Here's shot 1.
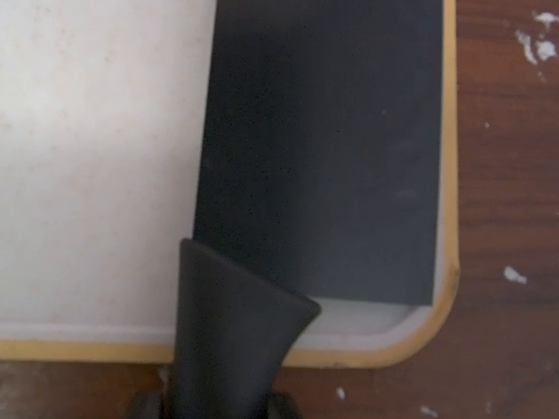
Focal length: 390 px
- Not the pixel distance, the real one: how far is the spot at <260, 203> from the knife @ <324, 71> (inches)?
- About 1.5in, straight-line.
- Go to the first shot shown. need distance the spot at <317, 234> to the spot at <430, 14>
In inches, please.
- They're about 2.8in apart.
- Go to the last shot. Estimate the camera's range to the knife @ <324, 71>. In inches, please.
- I'd say 4.4in.
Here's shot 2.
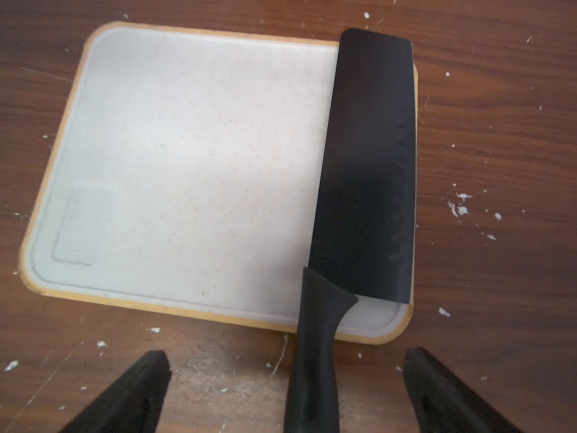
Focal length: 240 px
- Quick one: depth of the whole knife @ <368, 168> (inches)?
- Close to 7.1in.
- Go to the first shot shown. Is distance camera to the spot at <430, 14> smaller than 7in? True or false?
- True.
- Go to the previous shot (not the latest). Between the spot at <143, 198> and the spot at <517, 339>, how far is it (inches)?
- Just about 4.5in.
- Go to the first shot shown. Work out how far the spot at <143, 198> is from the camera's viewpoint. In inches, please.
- It's about 3.9in away.
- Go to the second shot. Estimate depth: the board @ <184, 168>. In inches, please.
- The depth is 7.0in.
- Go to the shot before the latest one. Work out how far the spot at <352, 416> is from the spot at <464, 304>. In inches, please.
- About 1.8in apart.
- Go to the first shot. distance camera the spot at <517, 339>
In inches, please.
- 5.3in or so.
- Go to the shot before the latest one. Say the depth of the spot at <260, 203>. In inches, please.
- Roughly 4.2in from the viewpoint.
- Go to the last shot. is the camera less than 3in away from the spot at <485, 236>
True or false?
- False.
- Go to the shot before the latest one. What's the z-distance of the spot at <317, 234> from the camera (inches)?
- Roughly 4.4in from the viewpoint.
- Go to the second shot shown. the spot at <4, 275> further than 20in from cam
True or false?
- False.
